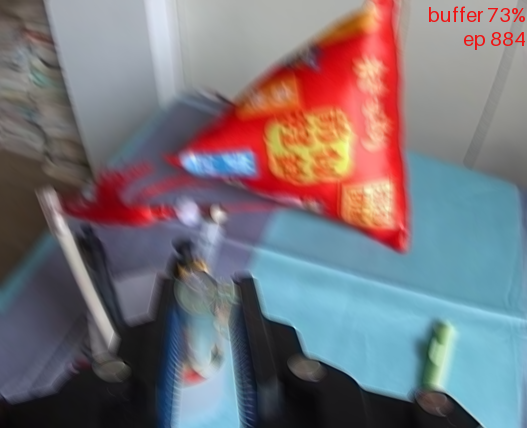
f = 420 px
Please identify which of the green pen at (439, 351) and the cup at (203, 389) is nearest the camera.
cup

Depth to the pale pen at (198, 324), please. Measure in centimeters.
11.4

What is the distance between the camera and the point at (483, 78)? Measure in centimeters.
53.8

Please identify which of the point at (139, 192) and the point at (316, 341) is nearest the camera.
point at (316, 341)

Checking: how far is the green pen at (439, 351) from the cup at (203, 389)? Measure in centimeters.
18.4

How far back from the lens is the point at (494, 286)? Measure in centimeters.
33.3

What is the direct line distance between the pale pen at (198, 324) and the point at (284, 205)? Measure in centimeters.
27.8

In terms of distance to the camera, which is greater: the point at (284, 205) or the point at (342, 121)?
point at (284, 205)

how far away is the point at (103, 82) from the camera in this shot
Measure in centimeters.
72.3

